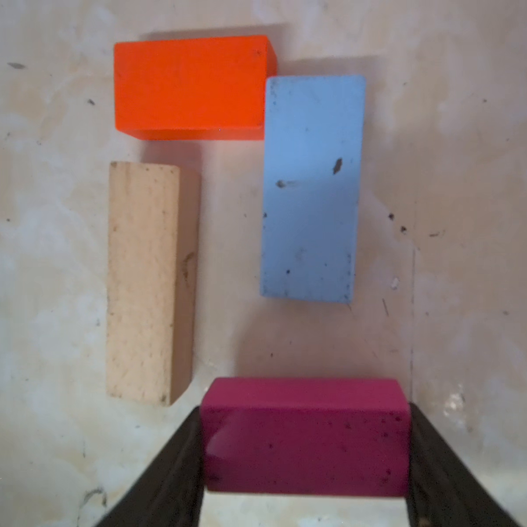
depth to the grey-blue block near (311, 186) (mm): 87
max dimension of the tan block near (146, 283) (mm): 75
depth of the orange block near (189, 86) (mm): 92
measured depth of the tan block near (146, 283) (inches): 3.9
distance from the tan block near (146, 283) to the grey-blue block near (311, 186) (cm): 6.2
